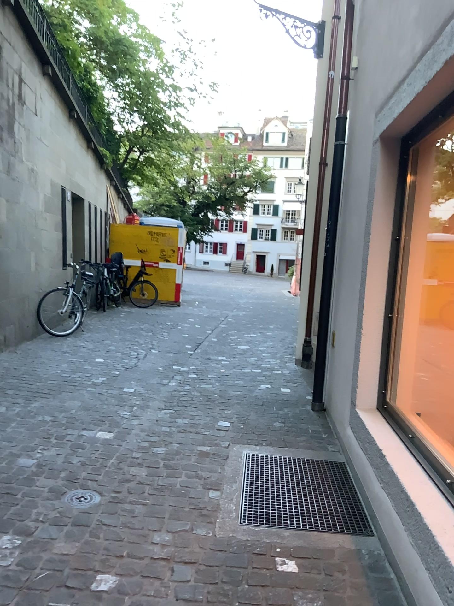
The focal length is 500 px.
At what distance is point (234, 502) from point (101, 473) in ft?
2.55

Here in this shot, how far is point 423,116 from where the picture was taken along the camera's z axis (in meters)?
2.62

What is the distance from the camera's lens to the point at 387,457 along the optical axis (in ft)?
7.79

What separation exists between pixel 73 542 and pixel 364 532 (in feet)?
4.37

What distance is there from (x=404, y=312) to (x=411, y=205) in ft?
2.16

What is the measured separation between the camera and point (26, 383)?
445cm

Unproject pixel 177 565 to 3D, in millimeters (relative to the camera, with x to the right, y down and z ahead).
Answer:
(-201, 1109, 2078)

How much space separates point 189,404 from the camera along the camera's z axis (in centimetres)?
435

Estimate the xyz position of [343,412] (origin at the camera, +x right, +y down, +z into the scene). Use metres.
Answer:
(0.84, 0.83, 3.61)

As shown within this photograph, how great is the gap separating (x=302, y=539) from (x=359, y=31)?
372cm

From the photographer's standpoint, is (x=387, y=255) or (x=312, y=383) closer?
(x=387, y=255)

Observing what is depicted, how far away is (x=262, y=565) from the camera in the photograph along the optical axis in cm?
211

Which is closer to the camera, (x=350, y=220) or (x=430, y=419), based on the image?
(x=430, y=419)

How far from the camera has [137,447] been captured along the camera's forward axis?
3.28 m

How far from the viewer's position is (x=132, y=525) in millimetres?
2344

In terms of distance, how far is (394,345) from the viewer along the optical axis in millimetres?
3162

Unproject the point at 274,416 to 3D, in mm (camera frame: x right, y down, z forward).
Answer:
(397, 990, 4156)

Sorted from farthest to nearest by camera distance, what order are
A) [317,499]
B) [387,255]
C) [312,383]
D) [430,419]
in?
[312,383] > [387,255] > [430,419] > [317,499]

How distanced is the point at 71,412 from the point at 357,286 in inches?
91.7

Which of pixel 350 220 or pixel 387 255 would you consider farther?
pixel 350 220

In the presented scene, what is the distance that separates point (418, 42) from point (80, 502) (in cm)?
268

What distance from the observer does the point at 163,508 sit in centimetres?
251

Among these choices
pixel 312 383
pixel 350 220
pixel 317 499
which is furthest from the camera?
pixel 312 383
